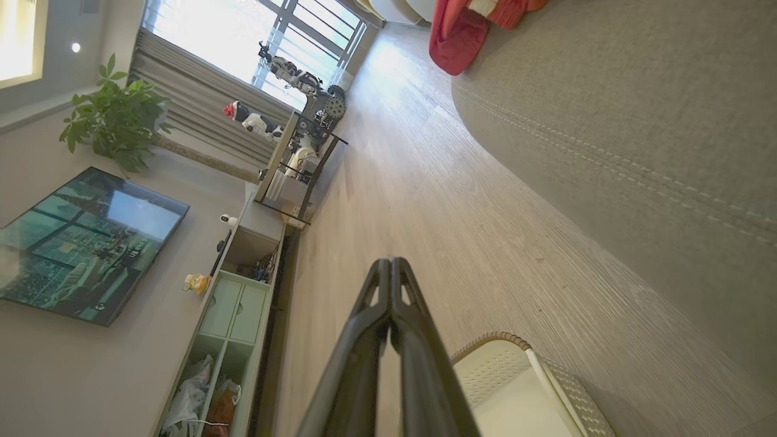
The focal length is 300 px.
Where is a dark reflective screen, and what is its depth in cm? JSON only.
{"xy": [90, 242], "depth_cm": 195.7}
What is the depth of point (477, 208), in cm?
79.3
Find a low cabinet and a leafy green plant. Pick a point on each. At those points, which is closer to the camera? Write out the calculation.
Low cabinet: pixel (237, 310), depth ≈ 174.4 cm
Leafy green plant: pixel (115, 122), depth ≈ 288.4 cm
Depths: 174.4 < 288.4
Answer: low cabinet
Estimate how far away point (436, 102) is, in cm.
126.3
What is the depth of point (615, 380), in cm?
40.6
